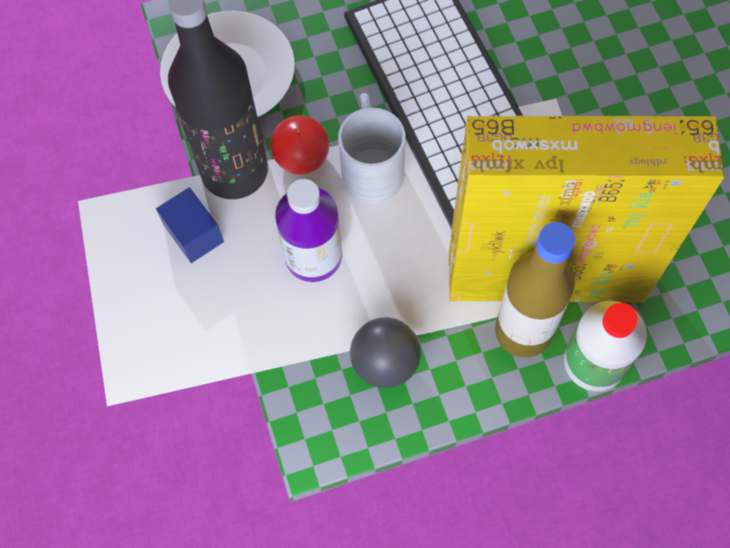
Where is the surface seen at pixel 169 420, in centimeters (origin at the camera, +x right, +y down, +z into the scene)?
(-37.4, 28.0, 200.7)

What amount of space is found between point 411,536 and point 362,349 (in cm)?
98.9

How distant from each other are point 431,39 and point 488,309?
33.0 centimetres

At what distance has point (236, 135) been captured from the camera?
1.035 meters

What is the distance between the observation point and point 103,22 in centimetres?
235.8

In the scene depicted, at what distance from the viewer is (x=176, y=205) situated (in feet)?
3.609

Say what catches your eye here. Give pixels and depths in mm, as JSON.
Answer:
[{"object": "bottle", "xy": [537, 294], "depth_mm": 933}, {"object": "keyboard", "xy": [431, 80], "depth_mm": 1184}]

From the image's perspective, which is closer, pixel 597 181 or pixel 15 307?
pixel 597 181

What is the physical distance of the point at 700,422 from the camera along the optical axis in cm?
198.4

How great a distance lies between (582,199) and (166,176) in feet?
4.816

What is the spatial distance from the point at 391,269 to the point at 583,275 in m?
0.206

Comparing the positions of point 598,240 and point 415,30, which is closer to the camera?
point 598,240

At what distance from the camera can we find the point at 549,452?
6.457ft

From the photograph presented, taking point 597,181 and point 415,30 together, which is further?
point 415,30

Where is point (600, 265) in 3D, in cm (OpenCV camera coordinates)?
(22.6, -0.8, 100.5)

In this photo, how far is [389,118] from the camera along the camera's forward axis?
1.094m

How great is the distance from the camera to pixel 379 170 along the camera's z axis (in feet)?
3.529

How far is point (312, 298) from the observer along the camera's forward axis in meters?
1.105
